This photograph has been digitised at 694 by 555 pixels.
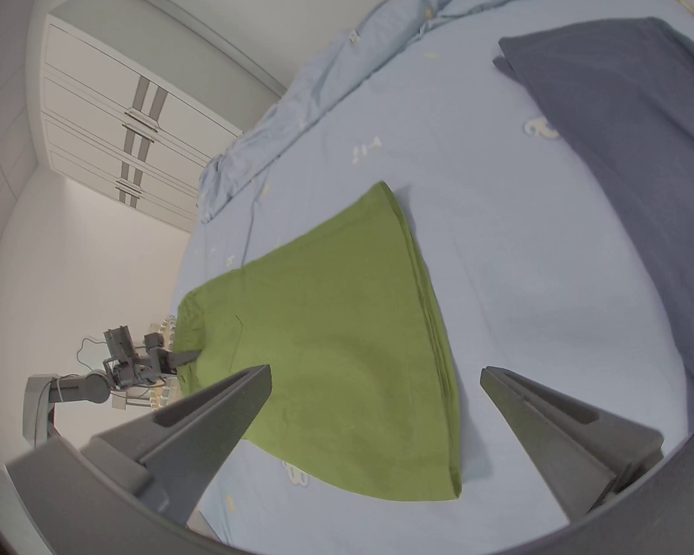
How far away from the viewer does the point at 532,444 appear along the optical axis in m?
0.05

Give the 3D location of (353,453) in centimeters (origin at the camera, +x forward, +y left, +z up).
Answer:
(16.0, -0.3, -14.1)

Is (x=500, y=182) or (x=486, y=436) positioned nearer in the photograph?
(x=486, y=436)

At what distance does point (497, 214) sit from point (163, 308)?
13.371 ft

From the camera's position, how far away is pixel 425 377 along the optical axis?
0.15 metres

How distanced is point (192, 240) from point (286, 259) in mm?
1095

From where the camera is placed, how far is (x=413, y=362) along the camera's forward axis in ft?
0.53

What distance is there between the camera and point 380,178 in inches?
10.06

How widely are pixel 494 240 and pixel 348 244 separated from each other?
14.5 cm

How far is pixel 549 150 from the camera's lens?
12.9 cm

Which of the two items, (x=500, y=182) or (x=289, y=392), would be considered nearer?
(x=500, y=182)

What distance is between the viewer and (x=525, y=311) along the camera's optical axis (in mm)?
124

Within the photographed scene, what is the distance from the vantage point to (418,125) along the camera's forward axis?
24.0cm

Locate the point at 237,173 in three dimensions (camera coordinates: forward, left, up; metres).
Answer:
(0.693, 0.376, 0.340)

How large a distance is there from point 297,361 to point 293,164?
0.40 meters

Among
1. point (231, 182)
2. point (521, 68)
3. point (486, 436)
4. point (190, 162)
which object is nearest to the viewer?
point (486, 436)

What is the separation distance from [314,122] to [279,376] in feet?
1.68

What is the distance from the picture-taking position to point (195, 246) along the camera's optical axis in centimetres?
94.2

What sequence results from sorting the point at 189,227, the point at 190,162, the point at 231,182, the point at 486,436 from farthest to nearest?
the point at 189,227, the point at 190,162, the point at 231,182, the point at 486,436

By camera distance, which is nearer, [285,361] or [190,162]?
[285,361]

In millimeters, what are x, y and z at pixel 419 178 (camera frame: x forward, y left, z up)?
(216, -73, 102)

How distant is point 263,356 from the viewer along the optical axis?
278mm

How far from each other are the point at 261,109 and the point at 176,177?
811 mm
